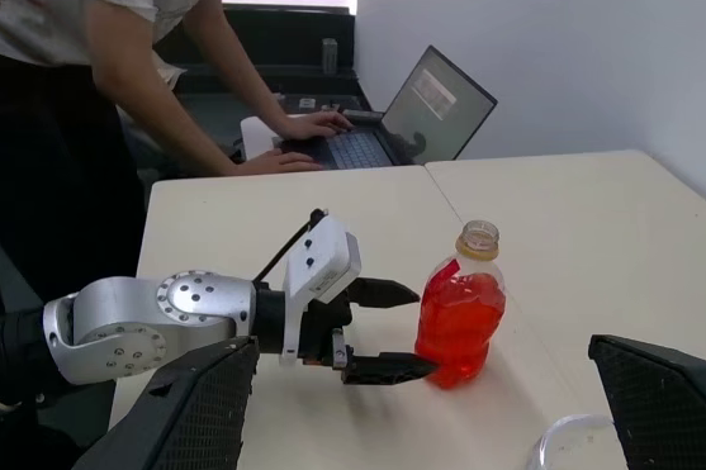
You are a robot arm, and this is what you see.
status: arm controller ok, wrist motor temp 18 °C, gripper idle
<question>Please check if the bottle at pixel (463, 316)'s width goes beyond 51 millimeters. Yes or no?</question>
<answer>yes</answer>
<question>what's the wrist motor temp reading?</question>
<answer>18 °C</answer>
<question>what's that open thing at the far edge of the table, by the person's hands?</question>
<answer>It's an open laptop.</answer>
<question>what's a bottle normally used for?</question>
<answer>It's used to hold and pour liquids, such as drinks.</answer>
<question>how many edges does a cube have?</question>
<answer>A cube has 12 edges.</answer>
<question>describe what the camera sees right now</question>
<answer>A silver and black robot arm has its gripper next to an open bottle of red liquid on a pale table, while a person uses a laptop behind it.</answer>
